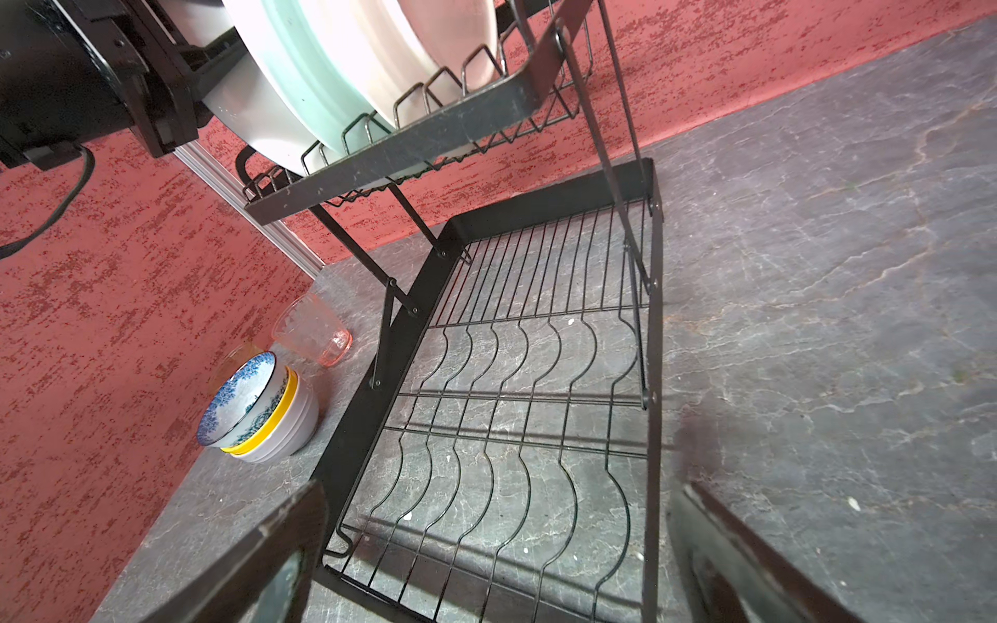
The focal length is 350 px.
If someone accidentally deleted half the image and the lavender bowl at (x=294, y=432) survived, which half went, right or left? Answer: right
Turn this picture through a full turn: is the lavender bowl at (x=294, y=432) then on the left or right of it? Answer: left
